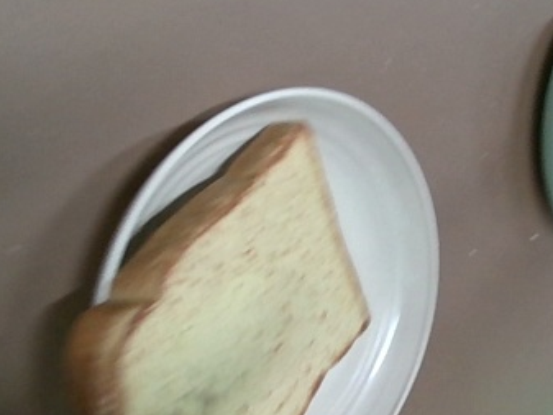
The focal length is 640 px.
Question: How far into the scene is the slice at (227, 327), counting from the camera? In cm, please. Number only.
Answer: 24.2

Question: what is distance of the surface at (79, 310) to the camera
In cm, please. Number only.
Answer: 24.6

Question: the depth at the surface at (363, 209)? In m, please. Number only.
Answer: 0.331

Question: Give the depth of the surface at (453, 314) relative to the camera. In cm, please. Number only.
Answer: 42.2

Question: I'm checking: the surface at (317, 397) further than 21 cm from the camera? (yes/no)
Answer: yes

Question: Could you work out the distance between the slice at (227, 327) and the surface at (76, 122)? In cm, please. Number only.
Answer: 9.2

